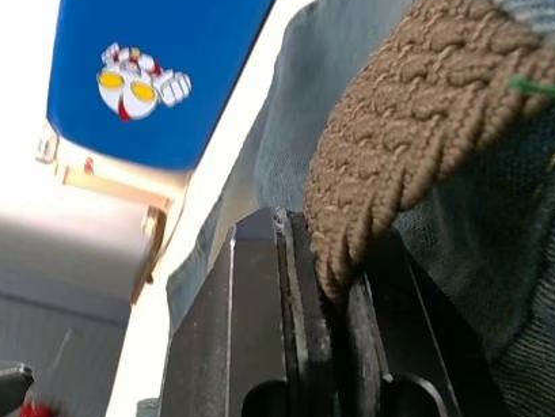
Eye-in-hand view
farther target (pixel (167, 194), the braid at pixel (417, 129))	Pixel (167, 194).
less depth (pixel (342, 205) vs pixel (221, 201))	Pixel (342, 205).
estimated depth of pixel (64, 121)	0.689 m.
